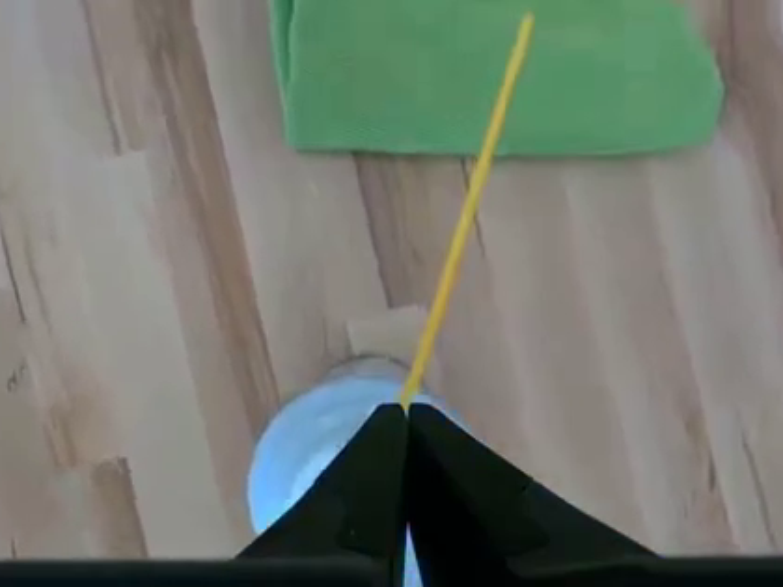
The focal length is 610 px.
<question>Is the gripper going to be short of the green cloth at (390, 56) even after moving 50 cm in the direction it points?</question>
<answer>no</answer>
